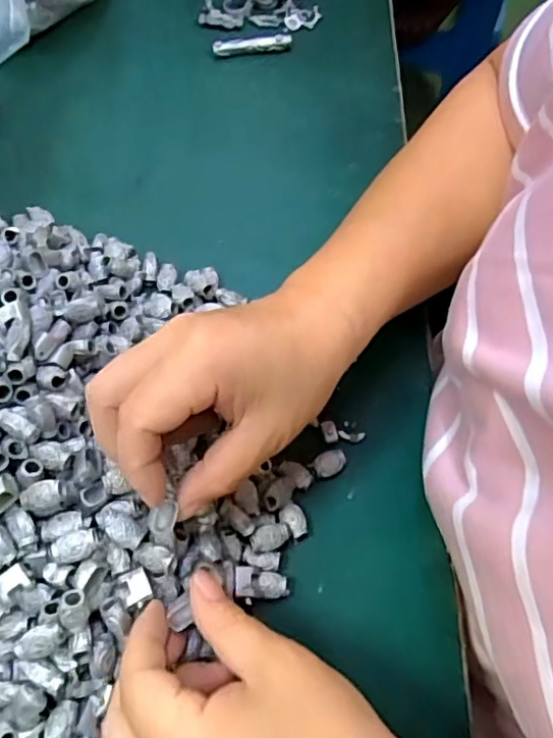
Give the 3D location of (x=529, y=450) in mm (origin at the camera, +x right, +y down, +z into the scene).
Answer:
(94, 30, 234)

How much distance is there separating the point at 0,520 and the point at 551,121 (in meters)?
0.294

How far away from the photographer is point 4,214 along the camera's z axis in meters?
0.384

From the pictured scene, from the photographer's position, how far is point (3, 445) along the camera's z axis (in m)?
0.273

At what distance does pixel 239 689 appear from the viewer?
0.225 m

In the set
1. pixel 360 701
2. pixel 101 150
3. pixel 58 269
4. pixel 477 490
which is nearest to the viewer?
pixel 360 701

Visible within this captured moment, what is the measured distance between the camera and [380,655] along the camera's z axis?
0.995 ft

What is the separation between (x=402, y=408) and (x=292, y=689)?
6.58 inches

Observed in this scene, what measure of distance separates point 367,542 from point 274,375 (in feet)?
0.402

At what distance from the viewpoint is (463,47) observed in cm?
121.6

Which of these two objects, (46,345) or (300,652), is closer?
(300,652)

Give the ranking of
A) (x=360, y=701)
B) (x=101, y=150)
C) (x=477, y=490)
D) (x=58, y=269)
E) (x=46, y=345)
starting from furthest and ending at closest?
1. (x=101, y=150)
2. (x=58, y=269)
3. (x=46, y=345)
4. (x=477, y=490)
5. (x=360, y=701)

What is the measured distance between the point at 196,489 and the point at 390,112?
32.2cm

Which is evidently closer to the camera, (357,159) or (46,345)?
(46,345)

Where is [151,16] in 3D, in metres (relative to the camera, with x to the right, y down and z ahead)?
(-0.097, -0.272, 0.456)

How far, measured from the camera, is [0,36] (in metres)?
0.310

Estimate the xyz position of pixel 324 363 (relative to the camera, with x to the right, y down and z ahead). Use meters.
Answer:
(0.021, -0.003, 0.270)

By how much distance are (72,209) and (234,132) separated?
131mm

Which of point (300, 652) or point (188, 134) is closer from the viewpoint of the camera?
point (300, 652)

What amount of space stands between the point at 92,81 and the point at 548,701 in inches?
17.49

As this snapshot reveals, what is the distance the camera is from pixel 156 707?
21.8 cm

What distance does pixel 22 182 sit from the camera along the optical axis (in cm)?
39.8

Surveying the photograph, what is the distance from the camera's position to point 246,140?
0.439 meters
